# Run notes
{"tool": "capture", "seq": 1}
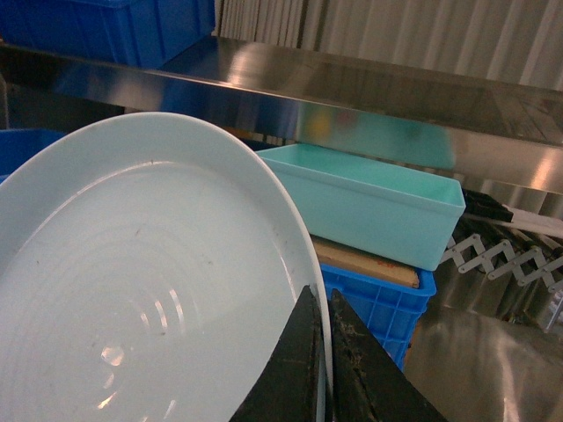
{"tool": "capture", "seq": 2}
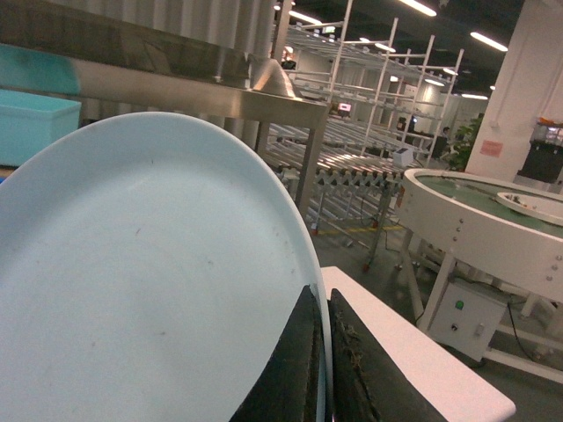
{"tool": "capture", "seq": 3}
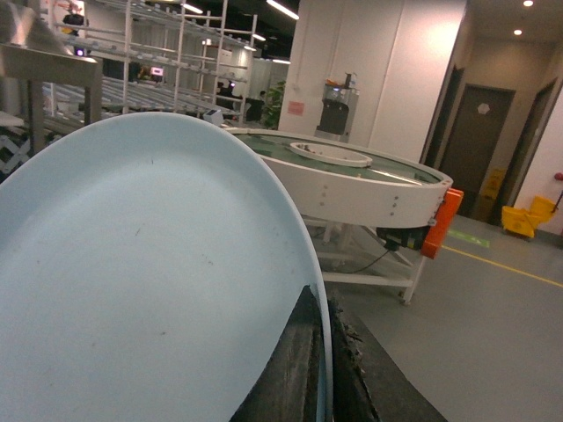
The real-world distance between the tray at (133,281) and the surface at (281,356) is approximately eighty-four millimetres.
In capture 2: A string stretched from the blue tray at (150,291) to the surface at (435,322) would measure one thousand eight hundred forty-four millimetres.
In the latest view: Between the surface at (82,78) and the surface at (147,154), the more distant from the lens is the surface at (82,78).
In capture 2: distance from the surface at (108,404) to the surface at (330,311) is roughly eighty-eight millimetres
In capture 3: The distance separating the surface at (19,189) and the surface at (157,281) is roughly seventy-nine millimetres.
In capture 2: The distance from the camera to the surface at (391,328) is seven hundred six millimetres.
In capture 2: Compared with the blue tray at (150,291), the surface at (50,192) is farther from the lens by twenty millimetres.
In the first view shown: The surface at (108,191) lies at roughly one hundred forty-eight millimetres from the camera.
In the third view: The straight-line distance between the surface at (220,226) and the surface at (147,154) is forty-seven millimetres.
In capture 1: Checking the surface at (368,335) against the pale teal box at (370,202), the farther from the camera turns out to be the pale teal box at (370,202).
